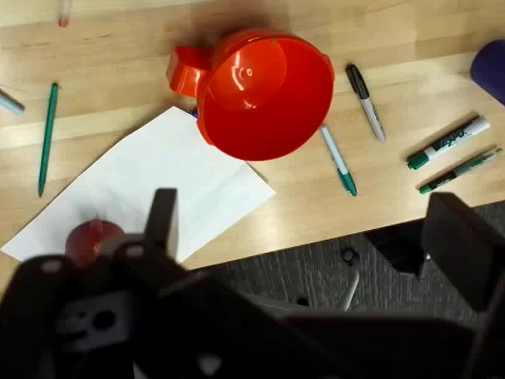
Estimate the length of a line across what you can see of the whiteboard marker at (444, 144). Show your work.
True span ≈ 12.0 cm
Endpoints: (408, 165), (486, 120)
Span in the image = sqrt((486 - 408)^2 + (165 - 120)^2) = 90 px
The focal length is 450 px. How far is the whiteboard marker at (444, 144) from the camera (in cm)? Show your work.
Depth = focal length * true span / span in the image = 450 * 12.0 / 90 = 60.0 cm
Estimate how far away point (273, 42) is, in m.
0.50
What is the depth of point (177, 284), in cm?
9.4
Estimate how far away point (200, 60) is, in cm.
44.2
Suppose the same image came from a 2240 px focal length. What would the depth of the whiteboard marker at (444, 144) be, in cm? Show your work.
Depth = focal length * true span / span in the image = 2240 * 12.0 / 90 = 298.7 cm
